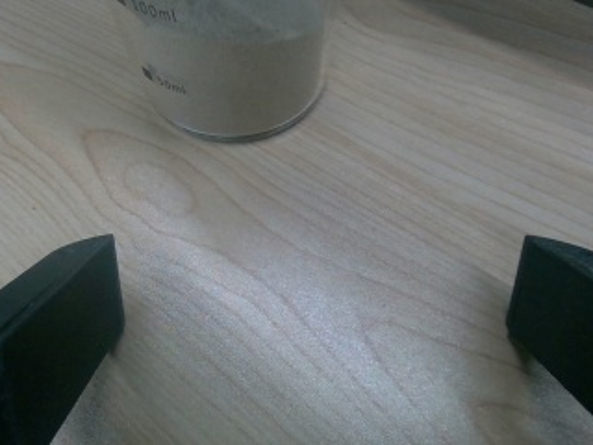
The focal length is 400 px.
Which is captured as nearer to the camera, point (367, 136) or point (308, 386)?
point (308, 386)

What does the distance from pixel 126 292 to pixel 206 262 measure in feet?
0.06

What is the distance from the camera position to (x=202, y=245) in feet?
0.30

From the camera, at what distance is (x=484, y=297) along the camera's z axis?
8.6 centimetres

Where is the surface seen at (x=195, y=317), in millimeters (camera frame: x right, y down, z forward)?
(-21, 20, 83)

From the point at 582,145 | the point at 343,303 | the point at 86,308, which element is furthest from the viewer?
the point at 582,145

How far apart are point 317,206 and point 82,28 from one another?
0.10 m

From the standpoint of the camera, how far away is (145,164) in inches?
3.97

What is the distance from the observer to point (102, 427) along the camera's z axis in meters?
0.07

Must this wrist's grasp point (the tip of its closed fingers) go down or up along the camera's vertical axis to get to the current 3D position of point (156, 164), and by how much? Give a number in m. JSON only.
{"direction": "up", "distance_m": 0.021}

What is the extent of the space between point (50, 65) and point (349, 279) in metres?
0.11

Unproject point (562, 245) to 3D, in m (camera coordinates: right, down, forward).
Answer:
(0.044, 0.004, 0.068)

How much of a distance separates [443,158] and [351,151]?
23mm

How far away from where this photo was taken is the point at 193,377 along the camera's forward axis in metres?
0.08

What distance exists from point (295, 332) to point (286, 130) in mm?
53

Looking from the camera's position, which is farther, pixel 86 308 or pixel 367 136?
pixel 367 136

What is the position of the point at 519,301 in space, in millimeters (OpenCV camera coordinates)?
(39, 14, 73)

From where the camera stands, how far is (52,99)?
0.11 m

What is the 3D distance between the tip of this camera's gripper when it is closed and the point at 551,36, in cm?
9.8

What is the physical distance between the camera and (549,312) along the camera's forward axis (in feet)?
0.22

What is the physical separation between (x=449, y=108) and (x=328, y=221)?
0.05 m

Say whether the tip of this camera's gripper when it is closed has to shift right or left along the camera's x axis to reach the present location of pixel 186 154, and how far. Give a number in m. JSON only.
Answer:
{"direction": "left", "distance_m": 0.032}

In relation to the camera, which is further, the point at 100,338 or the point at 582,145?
the point at 582,145

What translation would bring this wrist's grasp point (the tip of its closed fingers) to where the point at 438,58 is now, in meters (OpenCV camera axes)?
(0.038, -0.055, 0.007)

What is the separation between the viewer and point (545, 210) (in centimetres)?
9.6

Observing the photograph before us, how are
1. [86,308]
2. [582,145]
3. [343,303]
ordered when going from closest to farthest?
[86,308] → [343,303] → [582,145]

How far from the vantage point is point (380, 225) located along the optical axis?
94 millimetres
